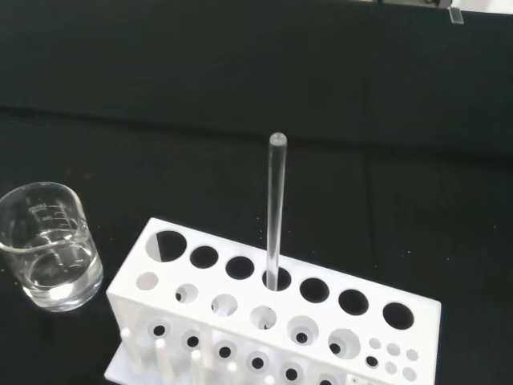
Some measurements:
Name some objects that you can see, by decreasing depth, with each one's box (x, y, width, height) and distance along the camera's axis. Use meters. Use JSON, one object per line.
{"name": "glass beaker", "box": [0, 182, 103, 129], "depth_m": 0.433}
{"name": "white test tube rack", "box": [105, 219, 336, 166], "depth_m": 0.338}

